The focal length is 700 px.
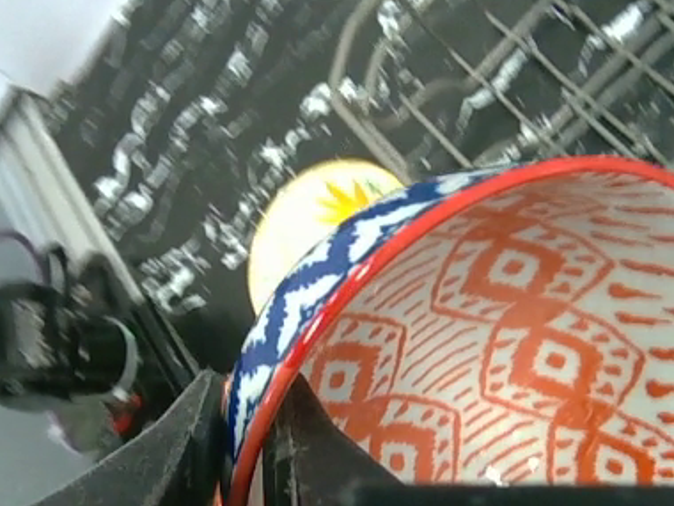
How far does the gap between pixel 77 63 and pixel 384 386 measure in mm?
591

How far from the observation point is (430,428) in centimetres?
17.7

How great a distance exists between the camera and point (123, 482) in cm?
8.0

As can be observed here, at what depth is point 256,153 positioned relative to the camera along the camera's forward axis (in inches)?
20.50

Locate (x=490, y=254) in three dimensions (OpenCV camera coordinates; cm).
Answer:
(3.4, 0.1, 16.1)

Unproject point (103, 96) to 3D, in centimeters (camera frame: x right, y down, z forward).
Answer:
(-21.1, -14.1, 62.6)

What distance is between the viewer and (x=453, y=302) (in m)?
0.17

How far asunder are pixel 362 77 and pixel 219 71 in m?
0.13

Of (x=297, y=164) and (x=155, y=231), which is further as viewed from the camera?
(x=155, y=231)

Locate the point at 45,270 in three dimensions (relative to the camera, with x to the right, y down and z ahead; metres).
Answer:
(-0.243, 0.015, 0.563)

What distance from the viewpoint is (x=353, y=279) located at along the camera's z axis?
0.11 metres

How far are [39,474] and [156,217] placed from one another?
0.26m

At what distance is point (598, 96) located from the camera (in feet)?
1.31

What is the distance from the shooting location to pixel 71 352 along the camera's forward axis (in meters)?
0.47

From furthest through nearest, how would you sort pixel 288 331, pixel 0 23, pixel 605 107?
pixel 0 23 → pixel 605 107 → pixel 288 331

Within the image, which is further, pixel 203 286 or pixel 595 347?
pixel 203 286

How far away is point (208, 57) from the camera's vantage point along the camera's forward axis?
1.853 feet

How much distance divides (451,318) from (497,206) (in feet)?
0.11

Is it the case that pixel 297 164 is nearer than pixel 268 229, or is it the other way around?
pixel 268 229

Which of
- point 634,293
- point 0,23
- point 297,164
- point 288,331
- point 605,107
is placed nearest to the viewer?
point 288,331

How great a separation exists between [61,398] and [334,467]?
0.44m

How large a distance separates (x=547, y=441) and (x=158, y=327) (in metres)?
0.41

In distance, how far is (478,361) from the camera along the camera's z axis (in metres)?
0.18
